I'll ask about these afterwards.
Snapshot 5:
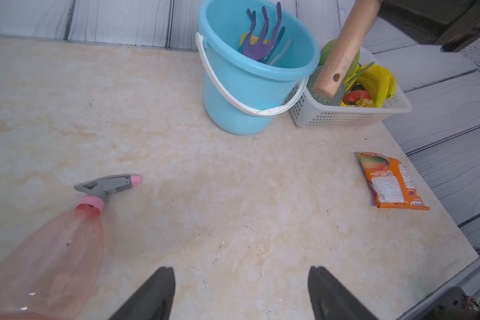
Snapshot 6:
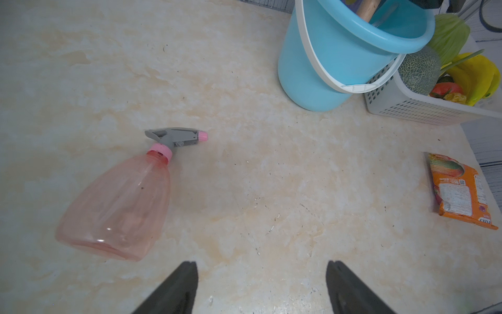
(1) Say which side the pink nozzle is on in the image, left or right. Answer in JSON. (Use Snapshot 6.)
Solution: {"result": "left"}
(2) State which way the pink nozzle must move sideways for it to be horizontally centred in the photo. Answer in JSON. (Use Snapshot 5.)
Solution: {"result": "right"}
